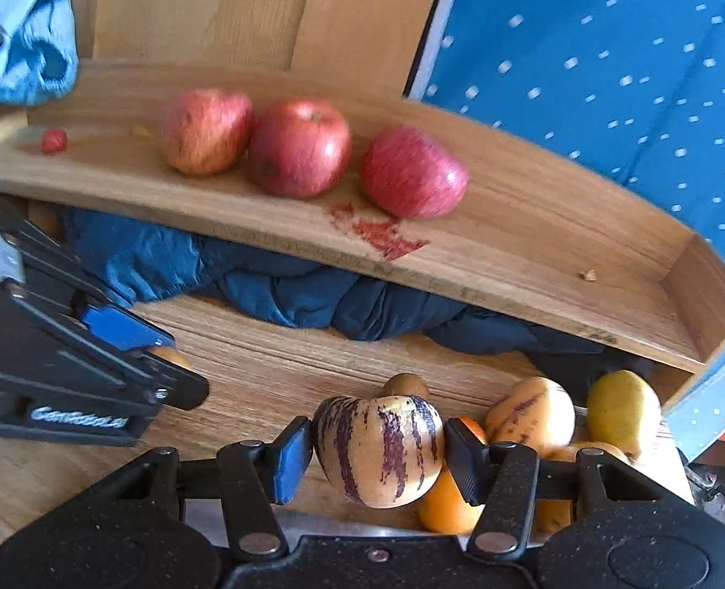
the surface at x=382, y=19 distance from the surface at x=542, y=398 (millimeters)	271
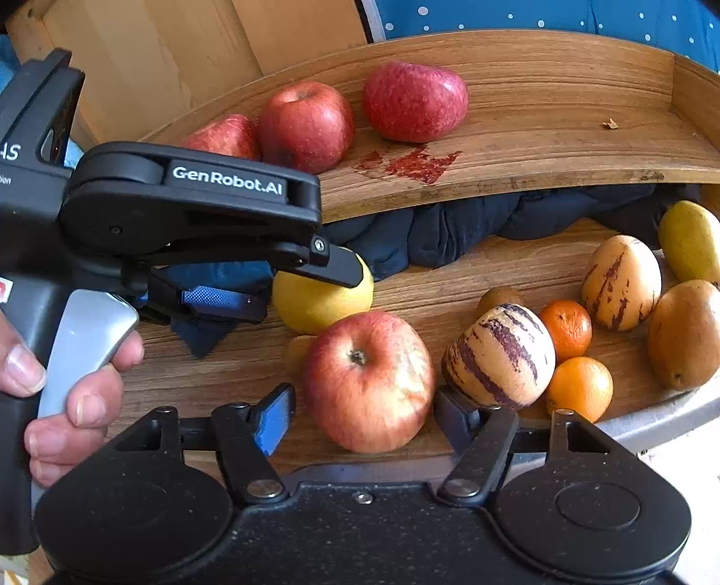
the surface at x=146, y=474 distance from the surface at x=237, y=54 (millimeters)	291
